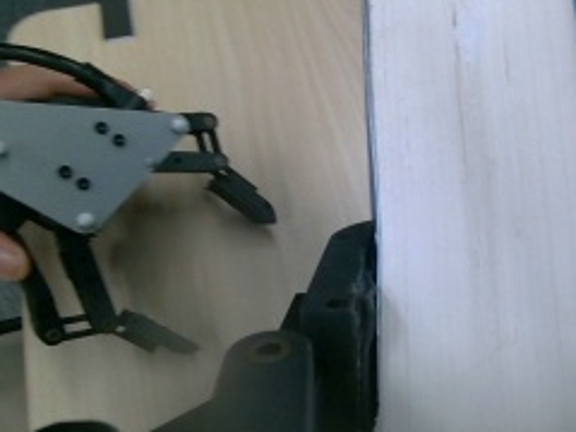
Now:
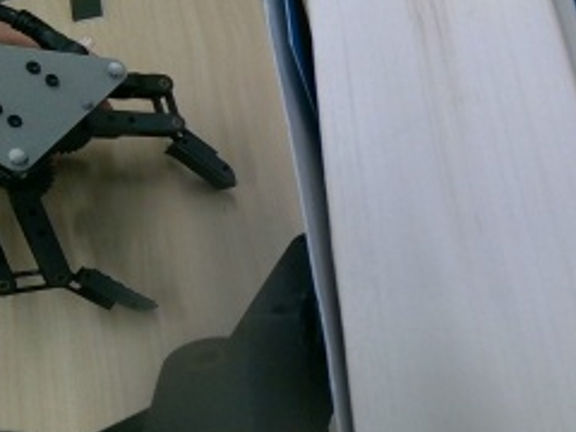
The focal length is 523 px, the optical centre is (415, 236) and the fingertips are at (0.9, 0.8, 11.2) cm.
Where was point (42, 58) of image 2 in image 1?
[109, 118]
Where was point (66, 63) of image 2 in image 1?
[132, 121]
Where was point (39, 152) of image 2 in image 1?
[106, 214]
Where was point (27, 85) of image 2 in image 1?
[95, 146]
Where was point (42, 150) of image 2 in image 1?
[108, 211]
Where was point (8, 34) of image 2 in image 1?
[65, 83]
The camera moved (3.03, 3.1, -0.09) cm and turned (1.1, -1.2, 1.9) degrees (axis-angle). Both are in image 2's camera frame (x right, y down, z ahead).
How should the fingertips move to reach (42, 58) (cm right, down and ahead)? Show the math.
In image 1: (109, 118)
Lens distortion: small
Corrected for the turn = (109, 118) rotated by (-1.1, 1.2, -1.9) degrees = (121, 140)
Shift in y = 140 - 58 = 82 px
Pixels from centre = 140 - 236 = -96 px
Depth = (focal length * move down - pixels from centre * move ahead) / shift = (523 * 3.1 - (-96) * (-0.09)) / 82 = (1621.3 - 8.64) / 82 = 1612.66 / 82 = 19.7 cm
Right of the camera ~ -14.3 cm
Down from the camera ~ -6.7 cm
From the fingertips = (right, down, depth) - fingertips = (-14.3, -6.7, 19.7) - (0.9, 0.8, 11.2) = (-15.2, -7.5, 8.5) cm
Between the fingers? no
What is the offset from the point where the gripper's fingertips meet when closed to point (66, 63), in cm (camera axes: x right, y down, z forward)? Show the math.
In image 1: (132, 121)
Lens distortion: small
Corrected for the turn = (132, 121) rotated by (-1.1, 1.2, -1.9) degrees = (144, 142)
Shift in y = 142 - 63 = 79 px
Pixels from centre = 142 - 236 = -94 px
Depth = (focal length * move down - pixels from centre * move ahead) / shift = (523 * 3.1 - (-94) * (-0.09)) / 79 = (1621.3 - 8.46) / 79 = 1612.84 / 79 = 20.4 cm
Right of the camera ~ -13.8 cm
Down from the camera ~ -6.8 cm
From the fingertips = (right, down, depth) - fingertips = (-13.8, -6.8, 20.4) - (0.9, 0.8, 11.2) = (-14.7, -7.6, 9.2) cm
Between the fingers? no
